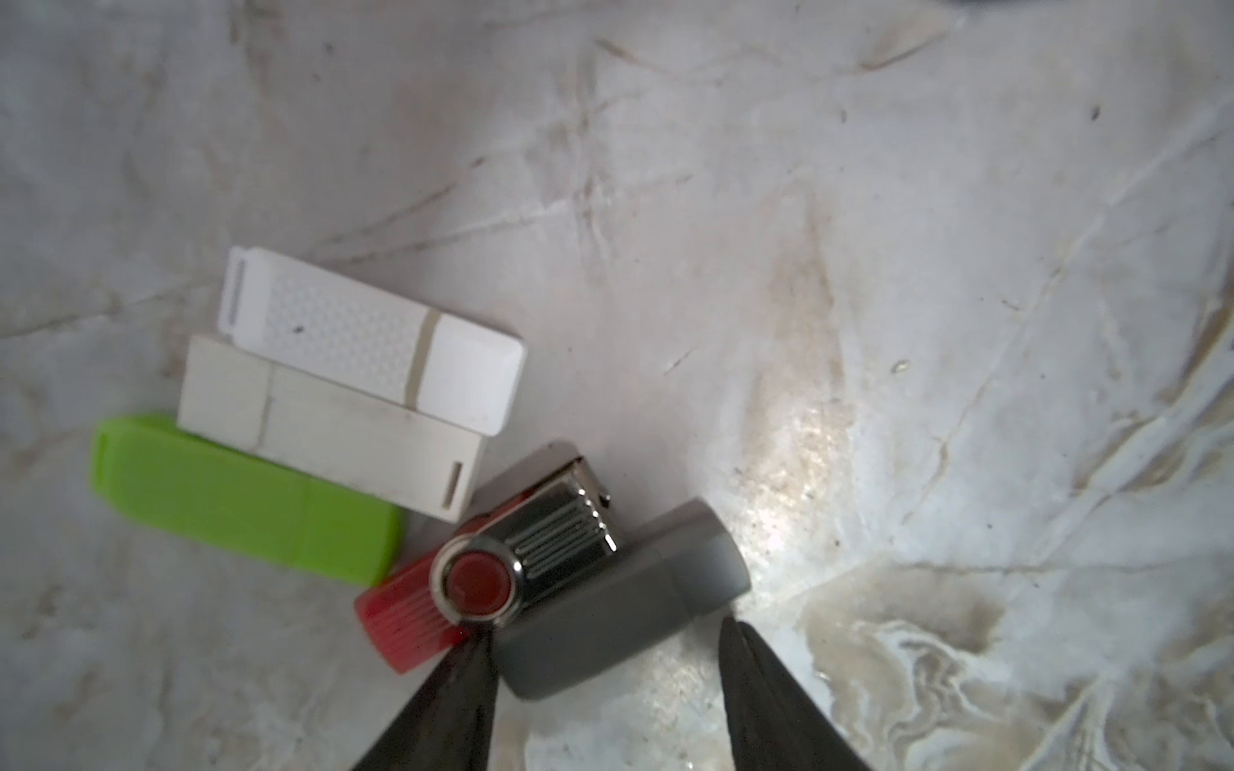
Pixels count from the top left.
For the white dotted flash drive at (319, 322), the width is 16 mm.
